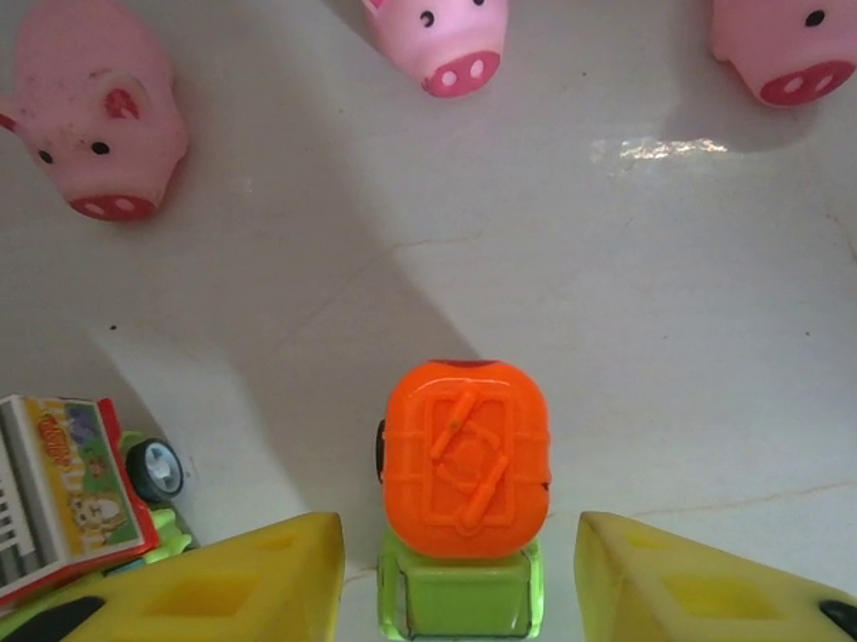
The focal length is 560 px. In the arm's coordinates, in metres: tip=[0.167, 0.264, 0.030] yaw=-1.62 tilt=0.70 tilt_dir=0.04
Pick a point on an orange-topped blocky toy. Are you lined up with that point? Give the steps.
Orange-topped blocky toy: pixel (464, 478)
Going straight down, the gripper lands at: (461, 542)
Gap right in the image: about 0.002 m
Gap up in the image: about 0.010 m
Image right, in the arm's axes = (cos(yaw), sin(yaw)) = (cos(-1.62), sin(-1.62)) = (-0.049, -0.999)
Image up, in the arm's axes = (-sin(yaw), cos(yaw)) = (0.999, -0.049)
Move = gap right * image right + gap up * image up = 0.002 * (-0.049, -0.999) + 0.010 * (0.999, -0.049) = (0.010, -0.002) m
Goal = tip + move = (0.167, 0.264) + (0.010, -0.002) = (0.177, 0.262) m
Distance to move = sqrt(0.010^2 + (-0.002)^2) = 0.010 m
Lined up (within 0.02 m)? 0.010 < 0.02, so yes
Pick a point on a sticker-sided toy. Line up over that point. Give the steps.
Sticker-sided toy: pixel (72, 485)
Going straight down, the gripper lands at: (461, 542)
Gap right in the image: about -0.061 m
Gap up in the image: about 0.008 m
Image right, in the arm's axes = (cos(yaw), sin(yaw)) = (cos(-1.62), sin(-1.62)) = (-0.049, -0.999)
Image up, in the arm's axes = (-sin(yaw), cos(yaw)) = (0.999, -0.049)
Move = gap right * image right + gap up * image up = -0.061 * (-0.049, -0.999) + 0.008 * (0.999, -0.049) = (0.011, 0.061) m
Goal = tip + move = (0.167, 0.264) + (0.011, 0.061) = (0.178, 0.325) m
Distance to move = sqrt(0.011^2 + 0.061^2) = 0.062 m
Lined up before the move (within 0.02 m)? 0.062 >= 0.02, so no
